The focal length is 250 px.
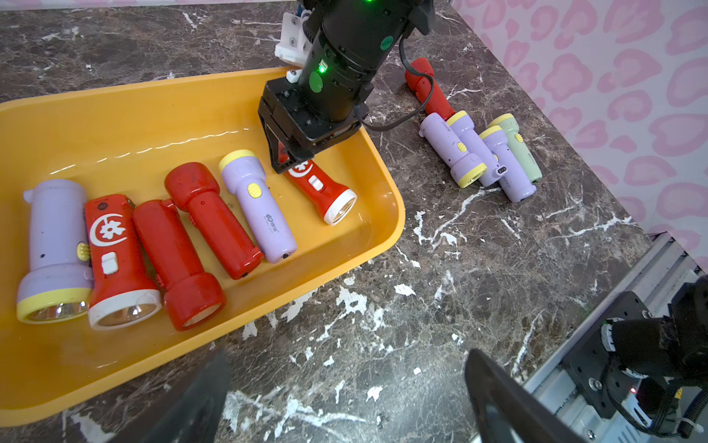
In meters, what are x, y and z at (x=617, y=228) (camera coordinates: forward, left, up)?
(0.447, -0.491, -0.014)

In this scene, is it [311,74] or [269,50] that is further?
[269,50]

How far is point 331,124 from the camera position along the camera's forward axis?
23.1cm

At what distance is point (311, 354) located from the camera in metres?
0.26

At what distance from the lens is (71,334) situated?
0.21 metres

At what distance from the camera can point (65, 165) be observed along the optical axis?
259 mm

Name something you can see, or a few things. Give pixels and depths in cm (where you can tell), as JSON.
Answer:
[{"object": "red flashlight", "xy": [325, 188], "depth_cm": 29.0}, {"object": "yellow storage box", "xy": [115, 86]}]

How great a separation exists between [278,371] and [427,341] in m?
0.17

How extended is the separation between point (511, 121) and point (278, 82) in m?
0.40

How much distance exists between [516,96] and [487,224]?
343 millimetres

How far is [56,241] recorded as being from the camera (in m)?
0.21

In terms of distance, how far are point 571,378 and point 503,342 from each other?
0.320 feet

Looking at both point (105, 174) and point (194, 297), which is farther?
point (105, 174)

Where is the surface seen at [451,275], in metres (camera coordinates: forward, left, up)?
(0.330, -0.140, -0.069)

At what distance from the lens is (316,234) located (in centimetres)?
30.6

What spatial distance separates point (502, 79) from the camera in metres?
0.56

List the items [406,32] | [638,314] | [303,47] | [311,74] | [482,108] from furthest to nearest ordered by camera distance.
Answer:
[482,108] > [638,314] > [303,47] > [311,74] > [406,32]

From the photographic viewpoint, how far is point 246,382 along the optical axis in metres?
0.23
